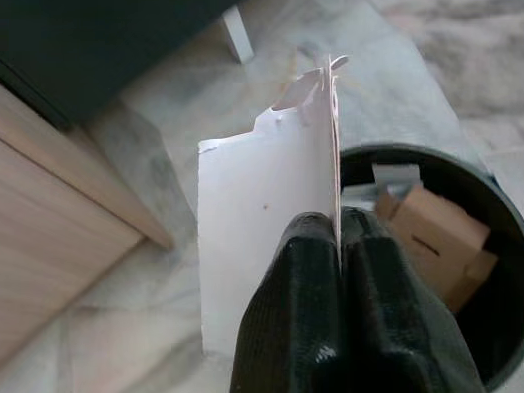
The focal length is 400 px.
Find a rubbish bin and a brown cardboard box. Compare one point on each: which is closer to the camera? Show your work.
Rubbish bin: pixel (518, 290), depth ≈ 41.2 cm
Brown cardboard box: pixel (442, 239), depth ≈ 47.7 cm
Comparison: 41.2 < 47.7
Answer: rubbish bin
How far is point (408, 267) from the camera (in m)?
0.067
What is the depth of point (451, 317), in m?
0.064
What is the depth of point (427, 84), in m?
0.864
